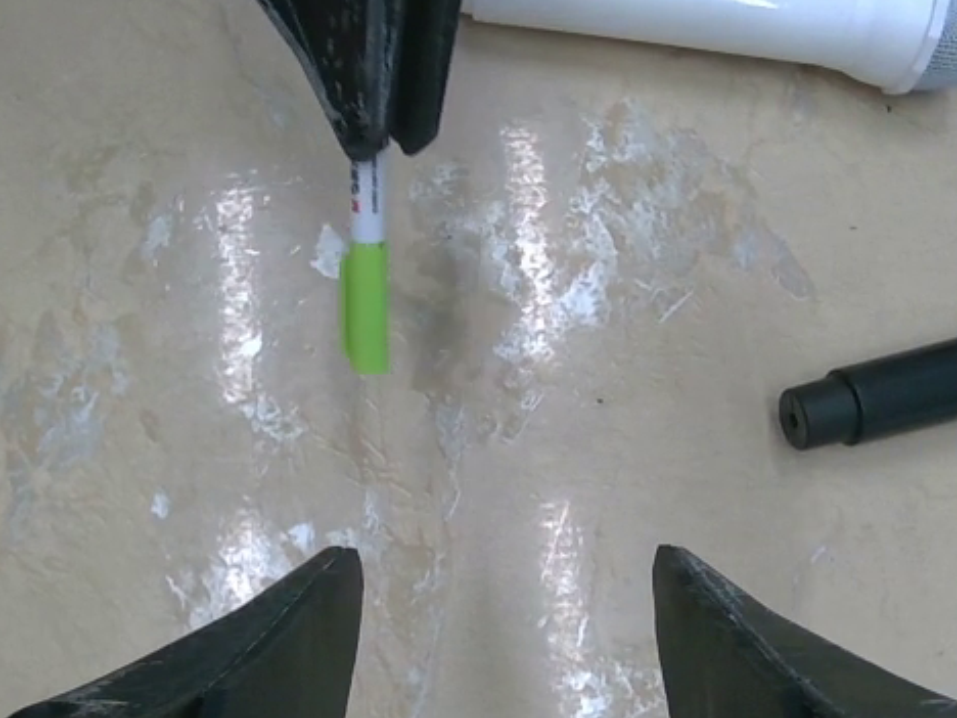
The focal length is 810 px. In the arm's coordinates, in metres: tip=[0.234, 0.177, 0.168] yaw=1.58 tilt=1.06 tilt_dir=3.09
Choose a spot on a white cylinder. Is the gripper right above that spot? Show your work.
White cylinder: pixel (868, 25)
Where the gripper would land: (471, 590)
Offset right in the picture ~ 0.154 m
Offset up in the picture ~ 0.219 m
Picture right, in the arm's axes = (cos(yaw), sin(yaw)) = (cos(1.58), sin(1.58)) = (-0.009, 1.000)
Picture up, in the arm's axes = (-sin(yaw), cos(yaw)) = (-1.000, -0.009)
Move = offset right * picture right + offset up * picture up = 0.154 * (-0.009, 1.000) + 0.219 * (-1.000, -0.009) = (-0.220, 0.152) m
Goal = tip + move = (0.234, 0.177) + (-0.220, 0.152) = (0.014, 0.329) m
Length of the move = sqrt((-0.220)**2 + 0.152**2) = 0.267 m
Lined up (within 0.02 m)? 0.267 >= 0.02, so no
